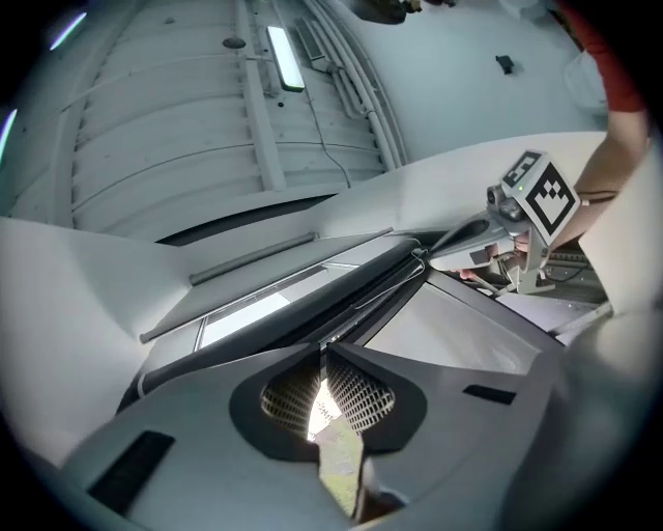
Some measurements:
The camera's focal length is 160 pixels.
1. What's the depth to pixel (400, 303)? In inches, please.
14.0
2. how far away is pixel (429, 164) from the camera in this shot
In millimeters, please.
375
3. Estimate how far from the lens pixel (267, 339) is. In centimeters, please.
20.8
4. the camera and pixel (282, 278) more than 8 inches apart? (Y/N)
Y
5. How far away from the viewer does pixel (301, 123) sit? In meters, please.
1.255
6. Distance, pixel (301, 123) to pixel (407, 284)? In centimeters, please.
178.7
